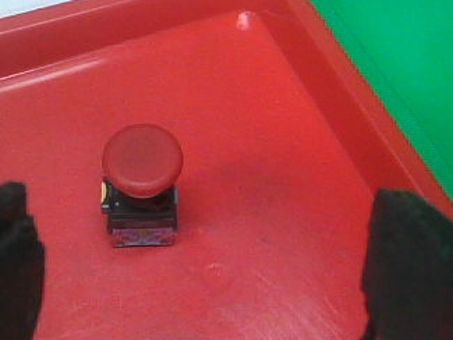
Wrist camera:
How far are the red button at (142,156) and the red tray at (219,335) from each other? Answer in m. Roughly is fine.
0.10 metres

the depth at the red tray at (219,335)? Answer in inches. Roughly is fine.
14 inches

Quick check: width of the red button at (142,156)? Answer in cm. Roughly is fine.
4 centimetres

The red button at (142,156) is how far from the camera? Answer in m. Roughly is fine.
0.32 metres

